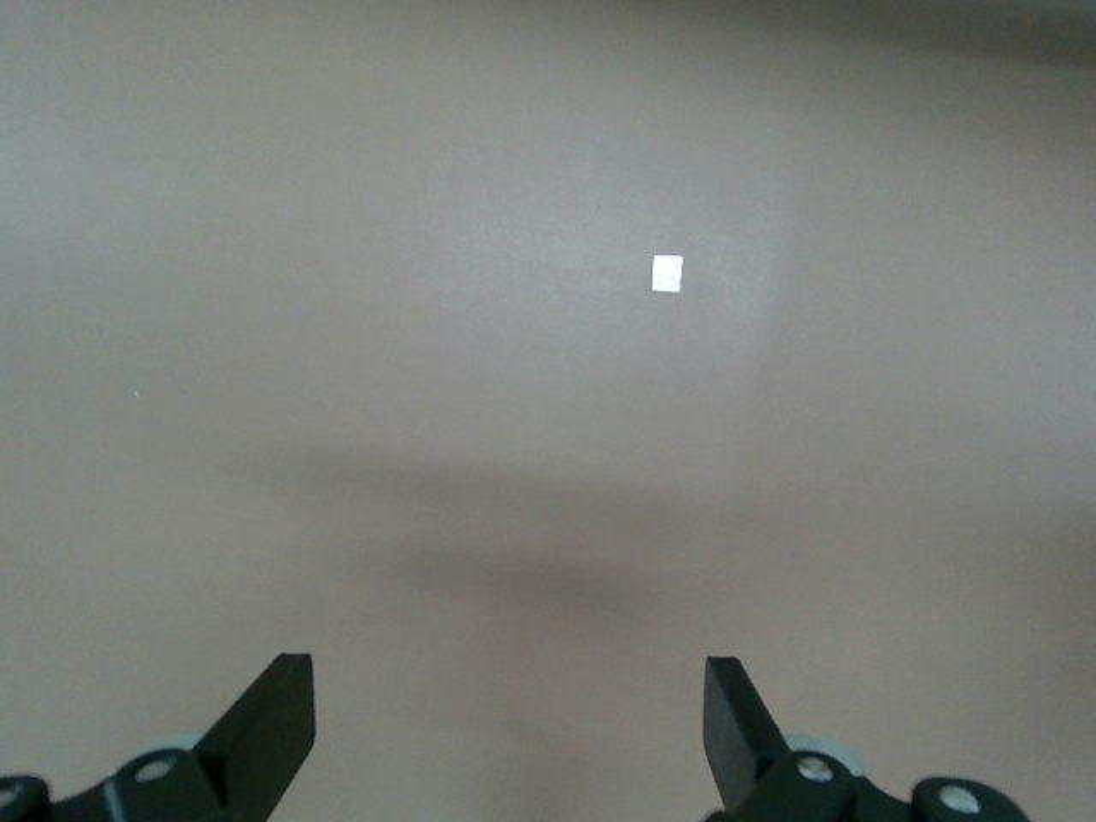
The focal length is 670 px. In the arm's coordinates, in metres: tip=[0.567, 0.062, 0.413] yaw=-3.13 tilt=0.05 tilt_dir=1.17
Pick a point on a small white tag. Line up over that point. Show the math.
Small white tag: at (668, 264)
Spot straight below the gripper: (550, 427)
Offset right in the image ≈ 0.102 m
Offset up in the image ≈ 0.136 m
Image right, in the arm's axes = (cos(yaw), sin(yaw)) = (cos(-3.13), sin(-3.13)) = (-1.000, -0.012)
Image up, in the arm's axes = (-sin(yaw), cos(yaw)) = (0.012, -1.000)
Move = offset right * image right + offset up * image up = 0.102 * (-1.000, -0.012) + 0.136 * (0.012, -1.000) = (-0.100, -0.137) m
Goal = tip + move = (0.567, 0.062) + (-0.100, -0.137) = (0.467, -0.075) m
Length of the move = sqrt((-0.100)^2 + (-0.137)^2) = 0.170 m
Lined up to begin with (within 0.02 m)? 0.170 >= 0.02, so no
